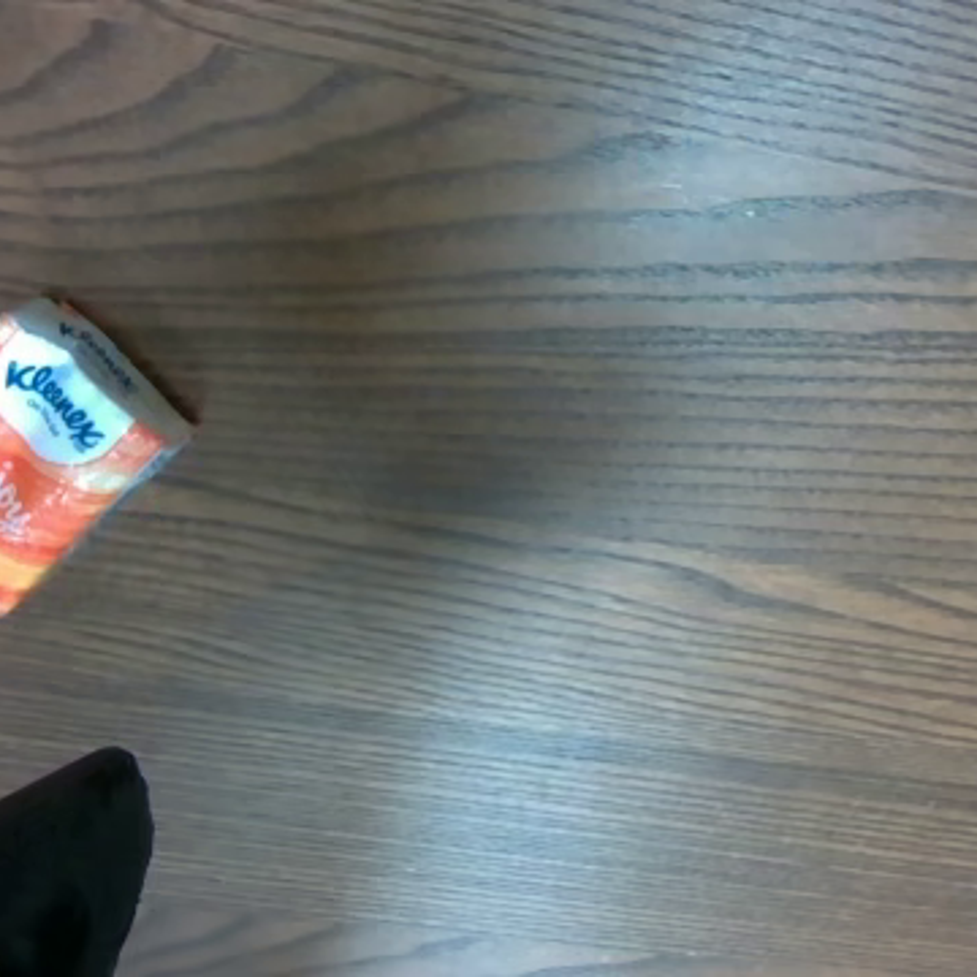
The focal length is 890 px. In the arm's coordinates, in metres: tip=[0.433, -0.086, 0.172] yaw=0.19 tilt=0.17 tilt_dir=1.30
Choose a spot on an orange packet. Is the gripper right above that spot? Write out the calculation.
Orange packet: at (42, 430)
Spot straight below the gripper: (550, 428)
Gap right in the picture ≈ -0.134 m
Gap up in the picture ≈ 0.005 m
Picture right, in the arm's axes = (cos(yaw), sin(yaw)) = (cos(0.19), sin(0.19)) = (0.982, 0.189)
Picture up, in the arm's axes = (-sin(yaw), cos(yaw)) = (-0.189, 0.982)
Move = gap right × picture right + gap up × picture up = -0.134 × (0.982, 0.189) + 0.005 × (-0.189, 0.982) = (-0.133, -0.020) m
New position = tip + move = (0.433, -0.086) + (-0.133, -0.020) = (0.300, -0.106) m
Length of the move = √((-0.133)² + (-0.020)²) = 0.134 m
Lined up (within 0.02 m)? 0.134 ≥ 0.02, so no
